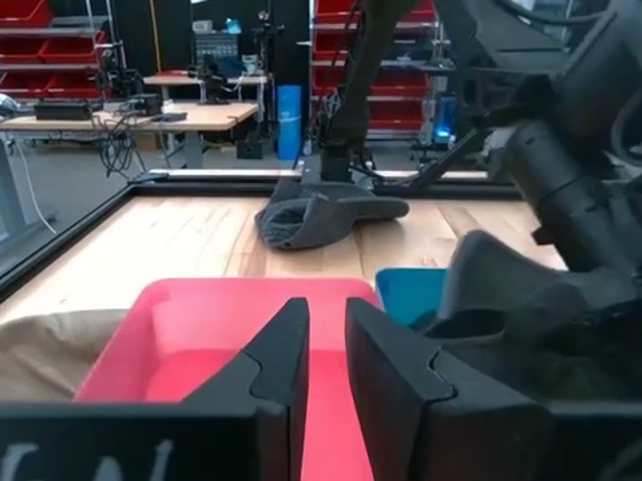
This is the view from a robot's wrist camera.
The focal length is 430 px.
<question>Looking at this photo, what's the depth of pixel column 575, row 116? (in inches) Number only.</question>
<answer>10.5</answer>
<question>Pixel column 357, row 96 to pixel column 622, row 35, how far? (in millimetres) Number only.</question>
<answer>441</answer>
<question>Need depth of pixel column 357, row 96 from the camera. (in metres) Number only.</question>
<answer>0.651</answer>
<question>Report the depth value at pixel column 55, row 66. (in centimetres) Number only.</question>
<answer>466.0</answer>
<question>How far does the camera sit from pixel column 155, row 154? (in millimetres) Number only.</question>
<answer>3374</answer>
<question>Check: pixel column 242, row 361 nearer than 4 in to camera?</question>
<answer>yes</answer>
